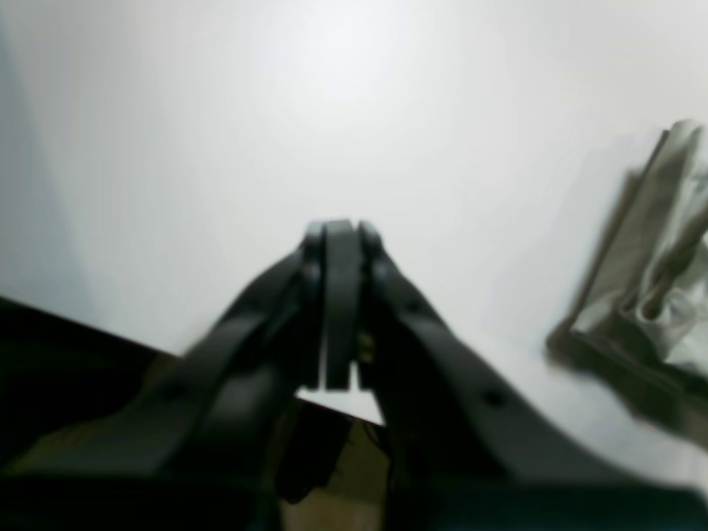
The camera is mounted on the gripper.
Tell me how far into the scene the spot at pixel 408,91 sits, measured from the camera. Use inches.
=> 8.2 in
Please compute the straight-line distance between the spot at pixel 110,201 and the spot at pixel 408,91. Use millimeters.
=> 154 mm
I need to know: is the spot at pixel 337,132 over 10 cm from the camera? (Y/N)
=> Y
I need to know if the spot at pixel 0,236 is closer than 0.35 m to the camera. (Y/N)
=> Y
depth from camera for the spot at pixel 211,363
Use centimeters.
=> 6.9 cm
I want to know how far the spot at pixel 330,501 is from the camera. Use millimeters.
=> 1082 mm
